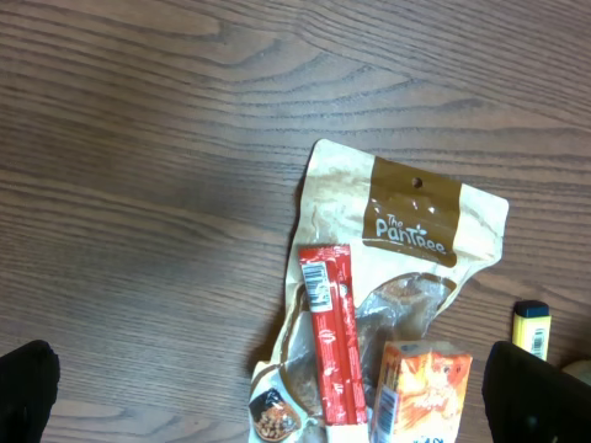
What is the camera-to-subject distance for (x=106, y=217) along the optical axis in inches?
10.14

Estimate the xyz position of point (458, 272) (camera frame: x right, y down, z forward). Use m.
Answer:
(0.112, 0.035, 0.284)

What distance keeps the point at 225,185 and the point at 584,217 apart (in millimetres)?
277

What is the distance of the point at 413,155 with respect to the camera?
11.32 inches

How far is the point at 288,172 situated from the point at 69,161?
0.143 metres

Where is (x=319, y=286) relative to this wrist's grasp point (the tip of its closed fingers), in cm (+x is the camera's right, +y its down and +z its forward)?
(2.3, 0.8, 16.9)

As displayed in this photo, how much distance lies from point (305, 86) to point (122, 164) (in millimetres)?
130

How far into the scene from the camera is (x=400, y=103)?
10.94 inches

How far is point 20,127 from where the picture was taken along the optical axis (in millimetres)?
236

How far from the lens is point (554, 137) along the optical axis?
0.999 ft

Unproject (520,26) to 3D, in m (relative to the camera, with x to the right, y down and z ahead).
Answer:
(0.152, -0.132, 0.281)

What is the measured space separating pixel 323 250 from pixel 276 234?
3.8 centimetres

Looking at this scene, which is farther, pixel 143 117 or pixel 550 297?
pixel 550 297

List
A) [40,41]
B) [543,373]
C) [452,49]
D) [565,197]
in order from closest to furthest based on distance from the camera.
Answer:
[543,373] → [40,41] → [452,49] → [565,197]

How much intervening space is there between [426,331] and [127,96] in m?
0.277

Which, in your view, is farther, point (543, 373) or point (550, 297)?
point (550, 297)

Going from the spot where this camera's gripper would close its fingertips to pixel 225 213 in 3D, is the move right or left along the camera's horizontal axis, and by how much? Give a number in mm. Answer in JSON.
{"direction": "left", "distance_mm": 40}

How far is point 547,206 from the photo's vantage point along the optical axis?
0.316m

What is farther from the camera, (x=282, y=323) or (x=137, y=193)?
(x=282, y=323)

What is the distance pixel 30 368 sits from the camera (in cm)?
7.3

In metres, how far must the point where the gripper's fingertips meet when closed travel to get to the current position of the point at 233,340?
0.211

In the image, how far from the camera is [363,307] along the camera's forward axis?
0.286 metres

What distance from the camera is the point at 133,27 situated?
0.236 m

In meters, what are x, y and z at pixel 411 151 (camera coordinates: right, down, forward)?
(0.081, -0.049, 0.287)

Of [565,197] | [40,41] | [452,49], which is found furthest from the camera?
[565,197]

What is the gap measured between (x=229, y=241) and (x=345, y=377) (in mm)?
121

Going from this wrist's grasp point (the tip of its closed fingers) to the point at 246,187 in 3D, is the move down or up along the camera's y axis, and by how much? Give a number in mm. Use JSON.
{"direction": "up", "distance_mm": 57}
